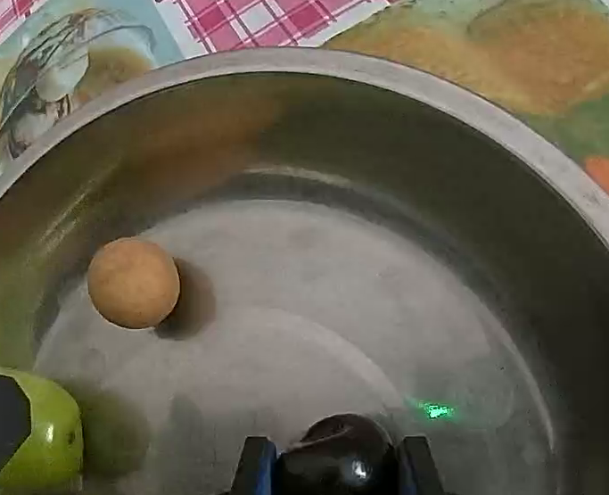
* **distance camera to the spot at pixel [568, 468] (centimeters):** 10
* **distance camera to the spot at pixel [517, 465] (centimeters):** 11
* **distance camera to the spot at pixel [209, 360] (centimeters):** 15
